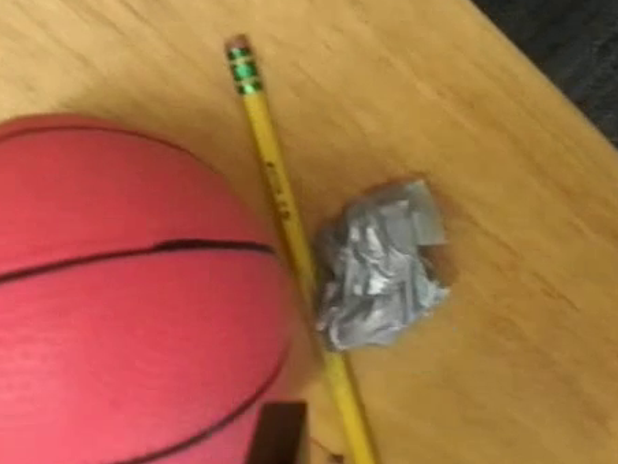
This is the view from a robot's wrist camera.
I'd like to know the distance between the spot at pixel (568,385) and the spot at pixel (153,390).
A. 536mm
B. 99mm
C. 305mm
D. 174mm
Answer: D
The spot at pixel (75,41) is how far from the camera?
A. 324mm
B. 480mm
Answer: A
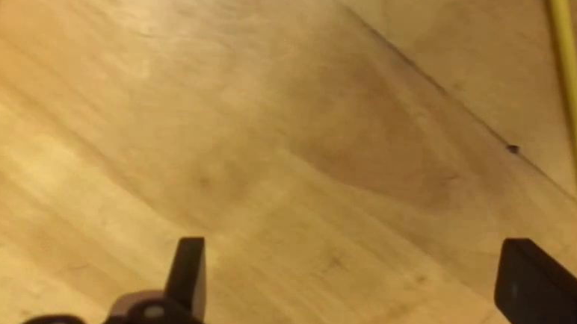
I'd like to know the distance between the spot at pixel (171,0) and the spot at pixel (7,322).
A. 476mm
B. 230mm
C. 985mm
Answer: B
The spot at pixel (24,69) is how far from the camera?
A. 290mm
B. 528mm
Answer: A
